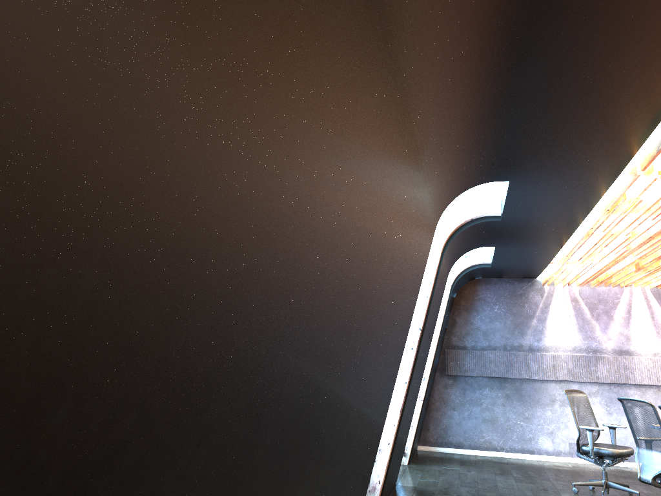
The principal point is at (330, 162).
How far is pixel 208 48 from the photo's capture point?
3.25ft

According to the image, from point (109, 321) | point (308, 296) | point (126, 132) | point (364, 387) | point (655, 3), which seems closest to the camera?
point (126, 132)

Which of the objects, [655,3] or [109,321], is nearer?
[109,321]

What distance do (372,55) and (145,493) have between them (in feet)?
4.65

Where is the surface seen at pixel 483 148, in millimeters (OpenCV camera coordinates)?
(1139, -111, 4223)

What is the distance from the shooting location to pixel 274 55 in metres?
1.24

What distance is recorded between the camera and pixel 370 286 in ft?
9.19

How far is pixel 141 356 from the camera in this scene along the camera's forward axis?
1.00m

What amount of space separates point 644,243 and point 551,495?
3329 mm

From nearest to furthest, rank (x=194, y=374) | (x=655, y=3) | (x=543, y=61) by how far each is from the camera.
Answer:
(x=194, y=374)
(x=655, y=3)
(x=543, y=61)

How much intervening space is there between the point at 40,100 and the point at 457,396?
35.6 ft

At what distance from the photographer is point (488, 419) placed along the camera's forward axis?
10.0m

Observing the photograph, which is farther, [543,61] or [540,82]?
[540,82]

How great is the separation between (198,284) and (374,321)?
2129 millimetres

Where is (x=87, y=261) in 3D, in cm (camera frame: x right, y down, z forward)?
(-35, 14, 82)

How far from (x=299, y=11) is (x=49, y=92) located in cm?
73

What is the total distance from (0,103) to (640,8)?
107 inches

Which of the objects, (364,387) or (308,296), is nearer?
(308,296)

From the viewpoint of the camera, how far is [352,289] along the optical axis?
245 cm

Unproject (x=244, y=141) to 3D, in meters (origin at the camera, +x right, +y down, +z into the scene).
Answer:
(-0.18, -0.05, 1.20)

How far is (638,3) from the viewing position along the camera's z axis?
2.55 m

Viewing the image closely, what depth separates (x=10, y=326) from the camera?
2.32ft

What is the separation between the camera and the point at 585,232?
6.29 meters
